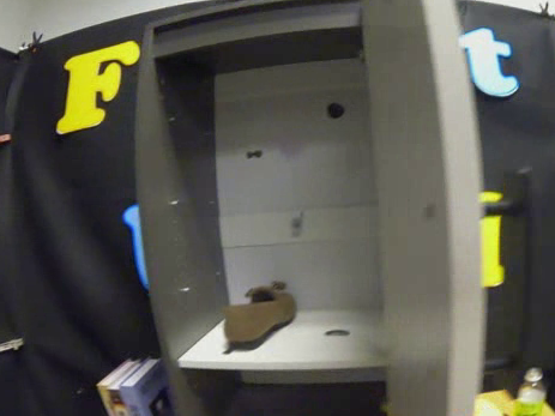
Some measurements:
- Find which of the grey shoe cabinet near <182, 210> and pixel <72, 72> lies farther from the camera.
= pixel <72, 72>
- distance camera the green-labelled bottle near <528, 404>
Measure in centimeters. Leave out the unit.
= 50.8
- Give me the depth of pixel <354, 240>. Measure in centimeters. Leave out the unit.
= 79.3
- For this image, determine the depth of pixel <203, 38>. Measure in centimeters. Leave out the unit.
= 58.8
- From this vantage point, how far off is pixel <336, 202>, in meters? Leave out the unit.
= 0.804
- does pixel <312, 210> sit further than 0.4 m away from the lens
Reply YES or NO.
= YES.
